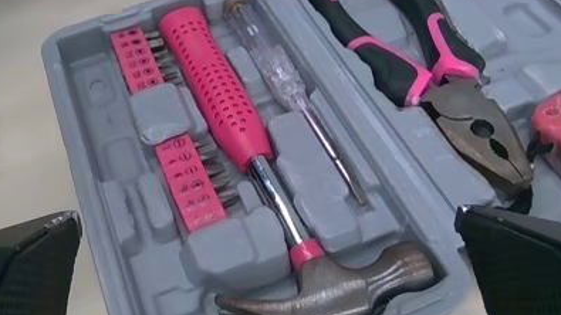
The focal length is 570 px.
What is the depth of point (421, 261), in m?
0.196
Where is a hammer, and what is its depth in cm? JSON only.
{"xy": [337, 297], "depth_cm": 19.4}
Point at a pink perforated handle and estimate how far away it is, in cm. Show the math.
Position in the image: (223, 101)
Opposite edges: (195, 98), (238, 76)
Apparent span = sqrt((238 - 195)^2 + (98 - 76)^2) = 48 px
Real span: about 2.2 cm
Distance = focal length * real span / apparent span = 570 * 2.2 / 48 = 26.1 cm
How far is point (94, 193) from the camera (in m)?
0.224
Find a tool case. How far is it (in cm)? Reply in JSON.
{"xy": [548, 31], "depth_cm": 25.8}
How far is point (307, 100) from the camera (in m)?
0.250
